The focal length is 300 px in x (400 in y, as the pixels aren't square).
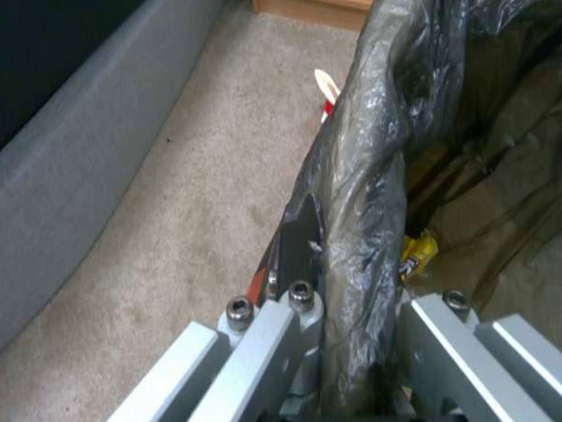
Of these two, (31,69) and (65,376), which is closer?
(31,69)

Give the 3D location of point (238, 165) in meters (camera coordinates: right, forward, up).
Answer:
(-0.090, 0.647, 0.073)

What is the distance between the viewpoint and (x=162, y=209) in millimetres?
604

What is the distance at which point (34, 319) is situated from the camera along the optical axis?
1.674ft

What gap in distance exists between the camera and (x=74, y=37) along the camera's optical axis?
44.2 centimetres

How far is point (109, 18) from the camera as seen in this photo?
0.488 m

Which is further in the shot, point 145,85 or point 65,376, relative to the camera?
point 145,85

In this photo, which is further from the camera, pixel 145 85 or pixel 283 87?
pixel 283 87

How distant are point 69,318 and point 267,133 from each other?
0.458 m

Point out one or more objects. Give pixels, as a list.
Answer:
- trash bin [360, 195]

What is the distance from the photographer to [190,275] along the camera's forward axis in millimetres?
539

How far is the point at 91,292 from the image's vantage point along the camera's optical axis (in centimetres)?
52.9

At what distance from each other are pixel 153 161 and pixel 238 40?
1.218 feet

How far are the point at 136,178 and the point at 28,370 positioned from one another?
306 mm

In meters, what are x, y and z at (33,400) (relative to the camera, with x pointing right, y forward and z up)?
(-0.373, 0.454, -0.215)

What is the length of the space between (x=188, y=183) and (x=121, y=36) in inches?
8.95

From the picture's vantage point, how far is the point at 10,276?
44.2 cm

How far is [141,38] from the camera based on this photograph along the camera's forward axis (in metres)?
0.560
